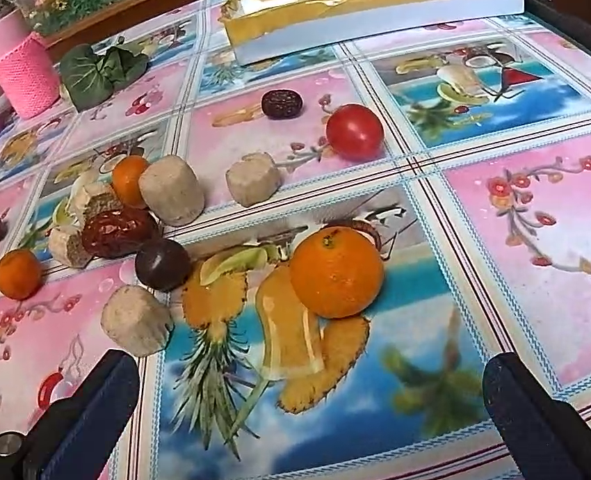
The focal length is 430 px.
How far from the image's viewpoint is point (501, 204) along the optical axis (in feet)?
0.601

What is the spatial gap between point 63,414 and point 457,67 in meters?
0.311

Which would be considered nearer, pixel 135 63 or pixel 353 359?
pixel 353 359

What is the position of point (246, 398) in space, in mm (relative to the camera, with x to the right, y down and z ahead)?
(-19, 59, 151)

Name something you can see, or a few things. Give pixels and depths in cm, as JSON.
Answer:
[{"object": "red date", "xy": [119, 232], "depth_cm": 21.1}, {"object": "large orange", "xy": [336, 273], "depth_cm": 15.2}, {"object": "tomato", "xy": [353, 131], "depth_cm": 21.8}, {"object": "yellow tray", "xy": [373, 12], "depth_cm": 33.1}, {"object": "dark plum", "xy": [162, 264], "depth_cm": 19.2}]

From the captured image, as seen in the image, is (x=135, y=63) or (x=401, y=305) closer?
(x=401, y=305)

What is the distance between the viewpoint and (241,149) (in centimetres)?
27.1

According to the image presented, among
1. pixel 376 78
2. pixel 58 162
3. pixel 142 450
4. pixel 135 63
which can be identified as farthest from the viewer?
pixel 135 63

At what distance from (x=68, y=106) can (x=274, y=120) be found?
332 millimetres

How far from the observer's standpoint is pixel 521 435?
3.19 inches

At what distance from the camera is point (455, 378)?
0.437 feet

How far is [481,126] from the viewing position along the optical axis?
0.226m

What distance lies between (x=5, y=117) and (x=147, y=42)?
10.32 inches

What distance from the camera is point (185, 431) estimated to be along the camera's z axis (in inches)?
5.77

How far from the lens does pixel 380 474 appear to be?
0.383 ft

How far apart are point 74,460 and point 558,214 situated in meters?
0.201

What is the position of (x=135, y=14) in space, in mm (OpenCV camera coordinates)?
(-514, -707, 1149)

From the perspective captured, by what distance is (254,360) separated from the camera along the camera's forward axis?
16.3 cm
